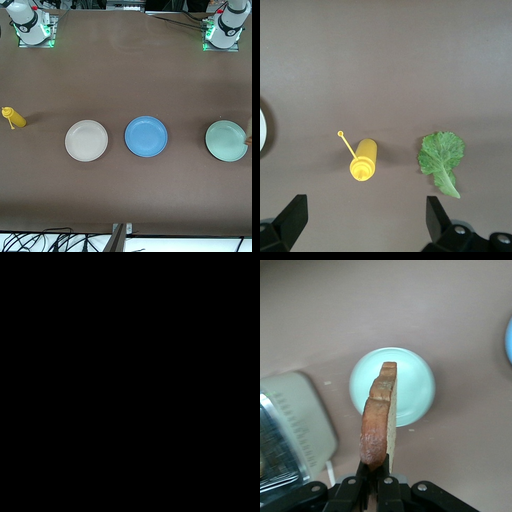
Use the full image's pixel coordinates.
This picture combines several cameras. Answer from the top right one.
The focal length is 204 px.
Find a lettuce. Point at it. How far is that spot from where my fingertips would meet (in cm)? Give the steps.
Where the fingertips would meet: at (368, 200), depth ≈ 16.4 cm
Lettuce: at (441, 158), depth ≈ 49.5 cm
Ahead = object depth − fingertip depth = 49.5 − 16.4 = 33.1 cm
Right of the fingertips ≈ 15.6 cm
Down from the fingertips ≈ 1.7 cm
Straight-line distance = √(ahead² + right² + down²) = √(33.1² + 15.6² + 1.7²) = 36.6 cm
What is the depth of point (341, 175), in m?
0.530
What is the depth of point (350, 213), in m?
0.551
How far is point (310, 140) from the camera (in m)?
0.513
